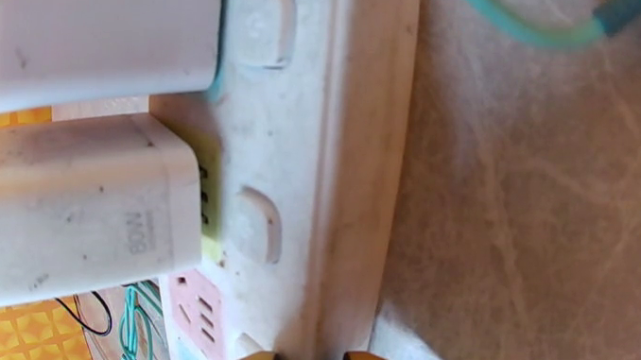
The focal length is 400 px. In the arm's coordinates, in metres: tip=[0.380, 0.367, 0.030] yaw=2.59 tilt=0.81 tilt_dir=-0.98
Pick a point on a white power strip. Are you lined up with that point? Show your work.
White power strip: at (297, 131)
Where the gripper would land, going straight down: (321, 353)
Error right in the image ≈ 0.002 m
Error up in the image ≈ 0.055 m
Image right, in the arm's axes = (cos(yaw), sin(yaw)) = (cos(2.59), sin(2.59)) = (-0.852, 0.524)
Image up, in the arm's axes = (-sin(yaw), cos(yaw)) = (-0.524, -0.852)
Move = error right * image right + error up * image up = 0.002 * (-0.852, 0.524) + 0.055 * (-0.524, -0.852) = (-0.031, -0.046) m
Goal = tip + move = (0.380, 0.367) + (-0.031, -0.046) = (0.349, 0.321) m
Length of the move = sqrt((-0.031)^2 + (-0.046)^2) = 0.055 m
Lined up (within 0.02 m)? 0.055 >= 0.02, so no
